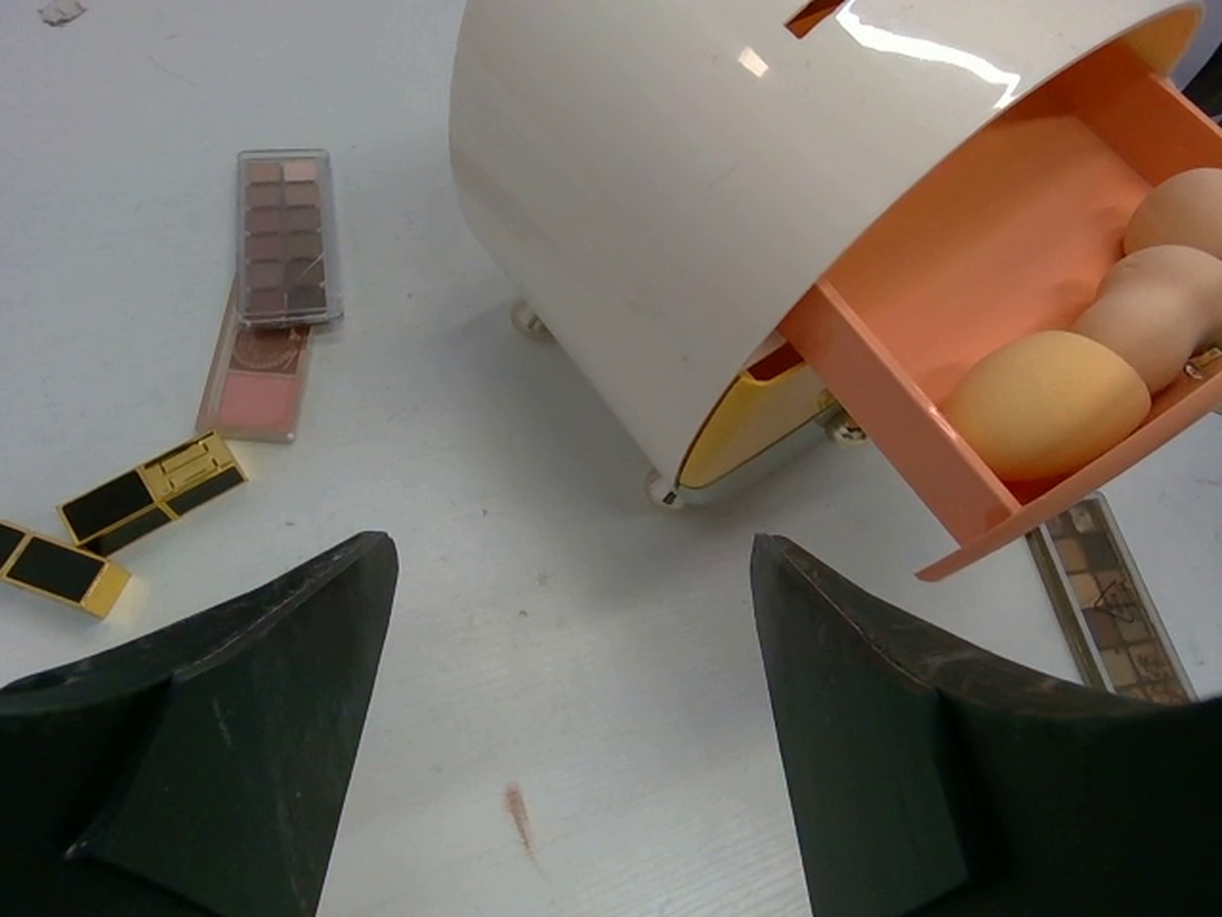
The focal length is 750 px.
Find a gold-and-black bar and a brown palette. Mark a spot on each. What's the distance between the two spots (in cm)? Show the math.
Gold-and-black bar: pixel (163, 488), depth: about 34.3 cm
Brown palette: pixel (287, 266), depth: about 40.4 cm
Difference across the image: about 12.2 cm
Depth difference = 40.4 - 34.3 = 6.1 cm
Total distance = sqrt(difference across the image^2 + depth difference^2) = sqrt(12.2^2 + 6.1^2) = 13.6 cm
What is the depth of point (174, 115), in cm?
45.3
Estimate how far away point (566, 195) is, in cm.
25.2
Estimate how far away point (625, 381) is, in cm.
27.8
